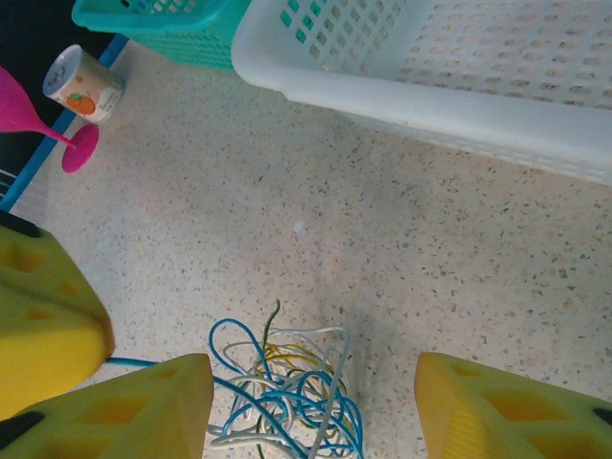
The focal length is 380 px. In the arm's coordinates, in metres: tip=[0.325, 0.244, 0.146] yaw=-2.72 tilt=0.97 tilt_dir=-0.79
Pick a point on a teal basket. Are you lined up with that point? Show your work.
Teal basket: pixel (187, 31)
Where the gripper would land if lowered vertically: (426, 388)
Gap right in the image ≈ -0.107 m
Gap up in the image ≈ 0.226 m
Image right, in the arm's axes = (cos(yaw), sin(yaw)) = (cos(-2.72), sin(-2.72)) = (-0.912, -0.409)
Image up, in the arm's axes = (-sin(yaw), cos(yaw)) = (0.409, -0.912)
Move = gap right · image right + gap up · image up = -0.107 · (-0.912, -0.409) + 0.226 · (0.409, -0.912) = (0.190, -0.162) m
Goal = tip + move = (0.325, 0.244) + (0.190, -0.162) = (0.515, 0.082) m
Length of the move = √(0.190² + (-0.162)²) = 0.250 m
Lined up (within 0.02 m)? 0.250 ≥ 0.02, so no
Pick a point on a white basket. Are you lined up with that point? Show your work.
White basket: pixel (419, 69)
Where the gripper would land if lowered vertically: (426, 388)
Gap right in the image ≈ 0.026 m
Gap up in the image ≈ 0.210 m
Image right, in the arm's axes = (cos(yaw), sin(yaw)) = (cos(-2.72), sin(-2.72)) = (-0.912, -0.409)
Image up, in the arm's axes = (-sin(yaw), cos(yaw)) = (0.409, -0.912)
Move = gap right · image right + gap up · image up = 0.026 · (-0.912, -0.409) + 0.210 · (0.409, -0.912) = (0.062, -0.202) m
Goal = tip + move = (0.325, 0.244) + (0.062, -0.202) = (0.387, 0.042) m
Length of the move = √(0.062² + (-0.202)²) = 0.211 m
Lined up (within 0.02 m)? 0.211 ≥ 0.02, so no
